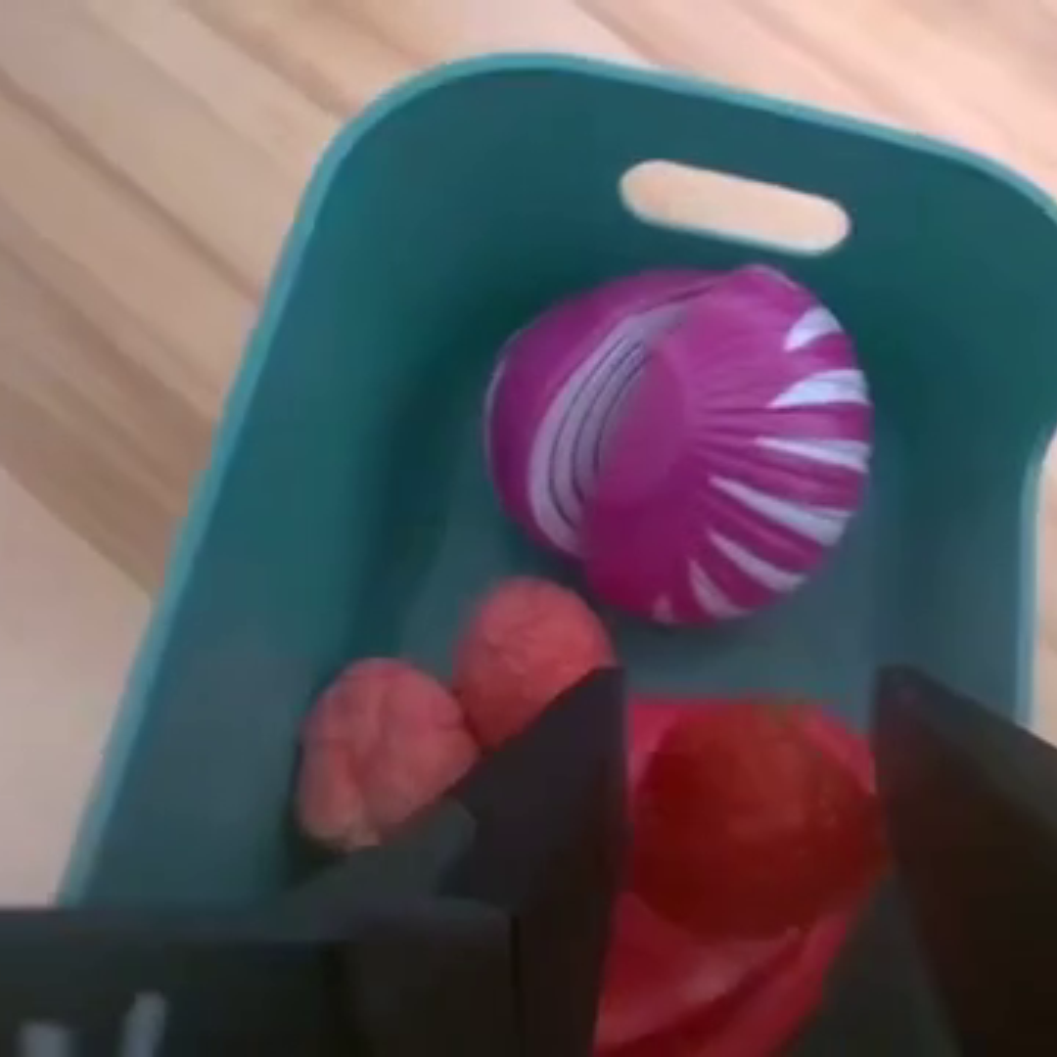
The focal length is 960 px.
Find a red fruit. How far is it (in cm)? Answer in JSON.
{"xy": [750, 814], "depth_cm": 9.5}
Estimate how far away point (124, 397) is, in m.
0.164
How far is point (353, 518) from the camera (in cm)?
14.5
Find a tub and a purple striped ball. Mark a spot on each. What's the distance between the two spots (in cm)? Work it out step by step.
Tub: at (330, 441), depth ≈ 13.3 cm
Purple striped ball: at (682, 441), depth ≈ 12.8 cm
Offset across the image ≈ 4.9 cm
Depth offset = 13.3 - 12.8 = 0.5 cm
Straight-line distance = √(offset across the image² + depth offset²) = √(4.9² + 0.5²) = 4.9 cm
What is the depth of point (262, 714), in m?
0.124
